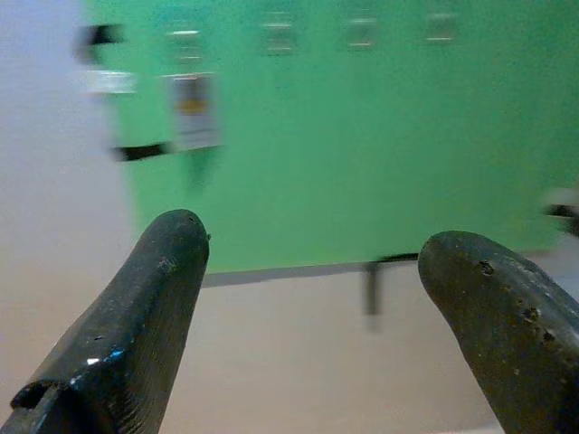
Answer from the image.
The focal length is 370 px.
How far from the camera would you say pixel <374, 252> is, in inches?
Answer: 20.9 in
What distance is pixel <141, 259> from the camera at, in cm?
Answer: 7.3 cm
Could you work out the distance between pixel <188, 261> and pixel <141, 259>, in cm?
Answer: 1.3 cm
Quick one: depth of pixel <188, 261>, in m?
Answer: 0.084 m
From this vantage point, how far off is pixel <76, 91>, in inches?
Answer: 15.7 in
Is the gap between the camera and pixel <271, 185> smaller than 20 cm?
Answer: No
